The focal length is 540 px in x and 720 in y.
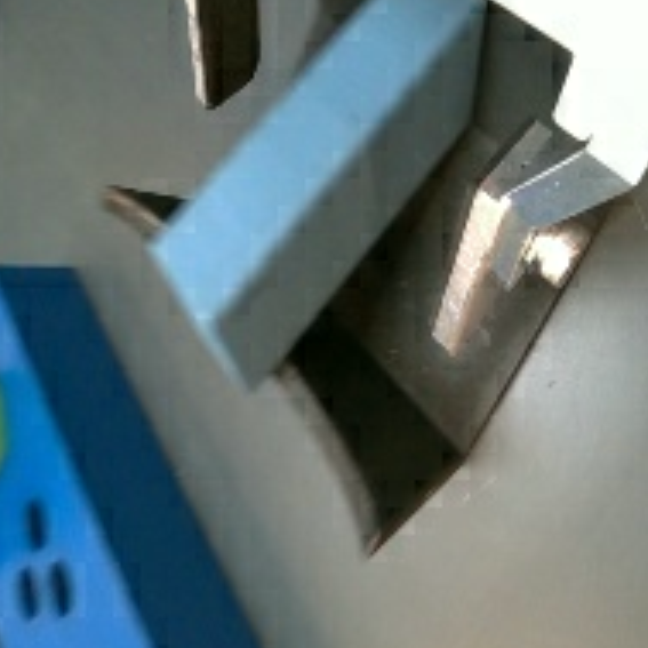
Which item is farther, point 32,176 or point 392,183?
point 32,176

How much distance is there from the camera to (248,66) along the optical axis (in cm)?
18.0

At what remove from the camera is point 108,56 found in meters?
0.284

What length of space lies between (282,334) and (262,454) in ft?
0.323

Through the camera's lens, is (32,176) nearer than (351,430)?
No

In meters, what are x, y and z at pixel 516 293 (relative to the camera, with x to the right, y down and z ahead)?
(0.062, -0.008, 0.176)

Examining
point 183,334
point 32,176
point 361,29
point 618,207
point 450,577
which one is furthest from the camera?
point 32,176

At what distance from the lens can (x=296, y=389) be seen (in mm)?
158

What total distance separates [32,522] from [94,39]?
19.6cm

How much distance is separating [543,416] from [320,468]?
0.289 feet

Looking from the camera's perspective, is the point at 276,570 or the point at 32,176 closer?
the point at 276,570

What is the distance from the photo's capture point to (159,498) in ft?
0.823

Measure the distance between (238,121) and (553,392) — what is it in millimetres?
155

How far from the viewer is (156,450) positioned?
266 millimetres

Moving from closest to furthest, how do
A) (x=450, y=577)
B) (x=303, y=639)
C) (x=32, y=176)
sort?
(x=450, y=577), (x=303, y=639), (x=32, y=176)

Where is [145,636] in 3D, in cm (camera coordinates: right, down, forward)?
(-7.0, 9.1, 20.9)

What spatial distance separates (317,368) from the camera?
169 millimetres

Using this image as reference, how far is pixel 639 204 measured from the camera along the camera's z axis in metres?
0.164

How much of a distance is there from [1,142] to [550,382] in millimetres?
347

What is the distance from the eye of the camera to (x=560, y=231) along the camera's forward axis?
168 millimetres

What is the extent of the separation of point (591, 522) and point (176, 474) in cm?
18.2

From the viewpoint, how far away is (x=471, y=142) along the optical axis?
181 mm

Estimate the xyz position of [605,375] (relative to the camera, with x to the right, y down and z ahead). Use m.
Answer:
(0.087, 0.012, 0.171)
